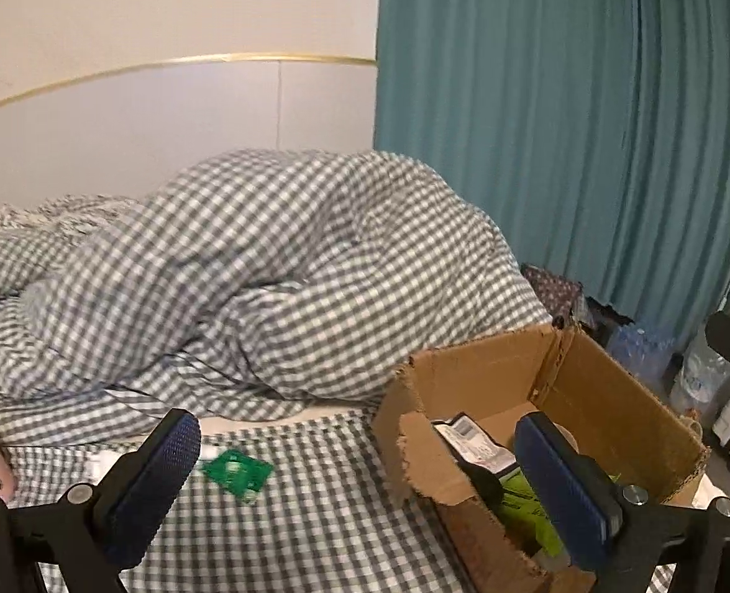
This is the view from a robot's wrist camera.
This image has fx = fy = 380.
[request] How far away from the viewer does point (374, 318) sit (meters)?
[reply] 0.48
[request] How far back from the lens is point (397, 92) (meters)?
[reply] 1.27
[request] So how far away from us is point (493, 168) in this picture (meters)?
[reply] 1.58
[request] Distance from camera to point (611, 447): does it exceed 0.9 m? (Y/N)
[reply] N
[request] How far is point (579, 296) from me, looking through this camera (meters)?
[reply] 1.89
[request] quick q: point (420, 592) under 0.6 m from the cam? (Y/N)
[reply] Y
